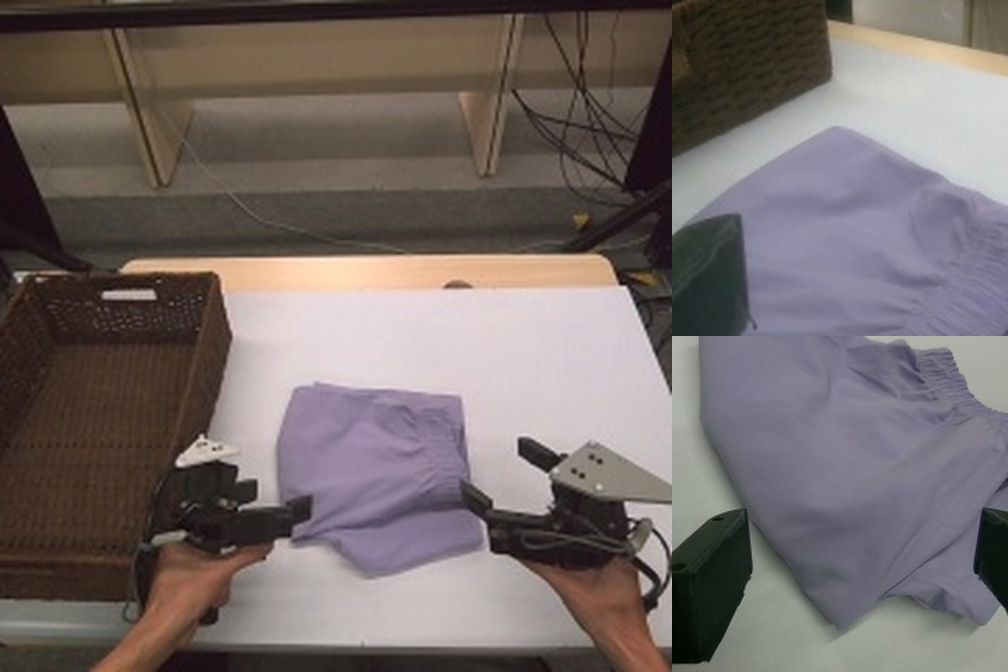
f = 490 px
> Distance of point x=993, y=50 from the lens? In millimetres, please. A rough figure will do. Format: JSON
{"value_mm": 1997}
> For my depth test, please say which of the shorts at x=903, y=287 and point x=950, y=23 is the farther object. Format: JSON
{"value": "point x=950, y=23"}
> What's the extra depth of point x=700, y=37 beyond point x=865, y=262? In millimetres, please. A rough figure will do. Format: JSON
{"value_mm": 140}
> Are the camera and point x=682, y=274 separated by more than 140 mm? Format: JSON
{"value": false}
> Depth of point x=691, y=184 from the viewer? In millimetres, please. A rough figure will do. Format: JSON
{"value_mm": 385}
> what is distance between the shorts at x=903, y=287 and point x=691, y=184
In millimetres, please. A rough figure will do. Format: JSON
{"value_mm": 222}
